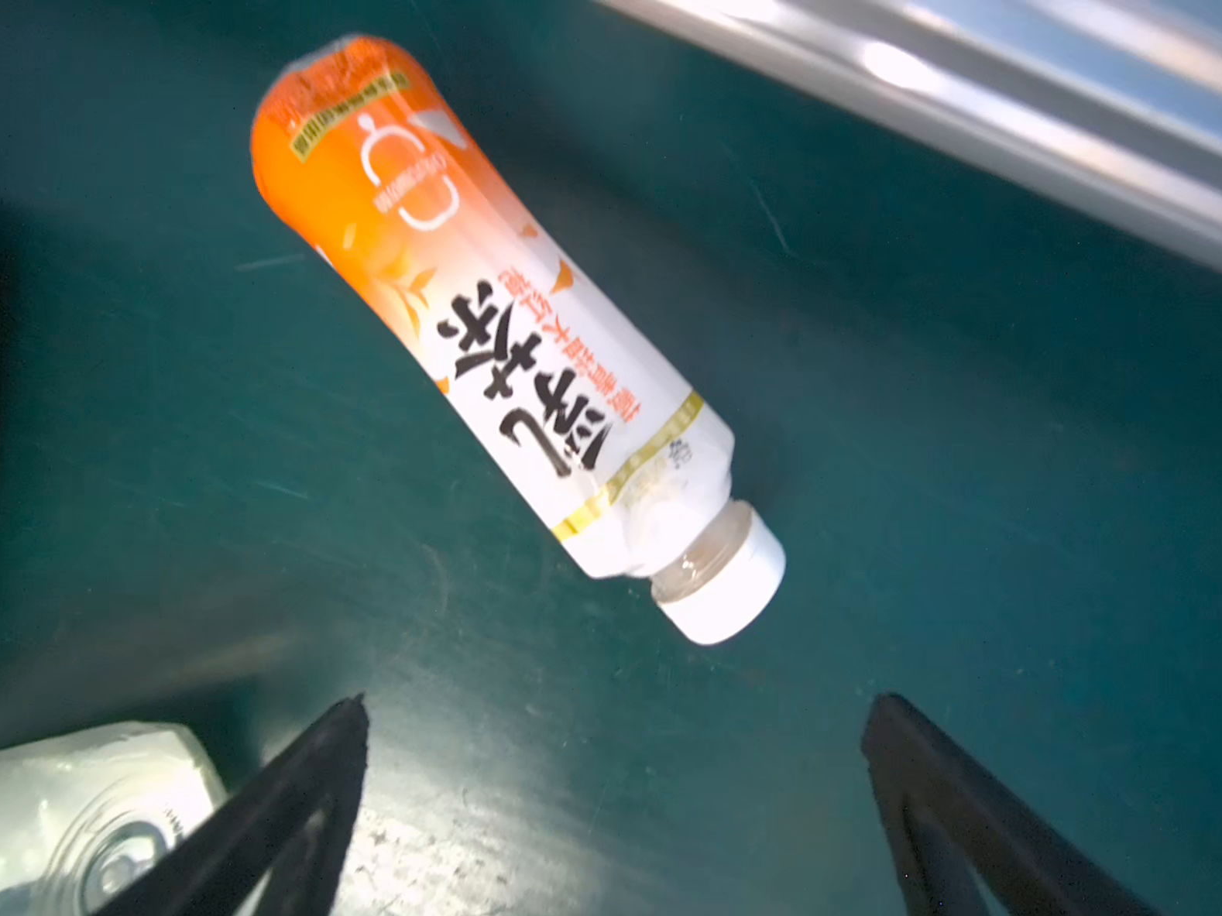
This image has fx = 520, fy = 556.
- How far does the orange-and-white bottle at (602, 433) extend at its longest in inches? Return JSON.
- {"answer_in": 7.2}
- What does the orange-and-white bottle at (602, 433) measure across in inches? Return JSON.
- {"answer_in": 2.0}
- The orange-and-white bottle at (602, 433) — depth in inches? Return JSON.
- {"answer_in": 5.4}
